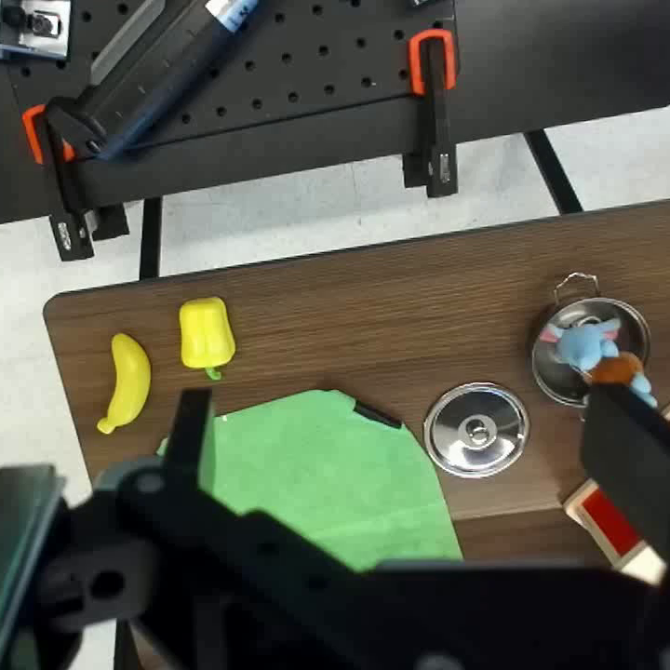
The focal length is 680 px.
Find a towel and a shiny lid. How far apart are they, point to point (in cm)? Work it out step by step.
Towel: pixel (324, 466), depth ≈ 64.1 cm
Shiny lid: pixel (475, 431), depth ≈ 62.7 cm
Difference in the image plane ≈ 14.3 cm
Depth difference = 64.1 - 62.7 = 1.4 cm
Distance = sqrt(difference in the image plane^2 + depth difference^2) = sqrt(14.3^2 + 1.4^2) = 14.4 cm
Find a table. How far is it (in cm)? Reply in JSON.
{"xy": [361, 307], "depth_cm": 60.0}
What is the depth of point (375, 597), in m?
0.079
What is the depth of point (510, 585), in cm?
9.3
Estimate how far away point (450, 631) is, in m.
0.078
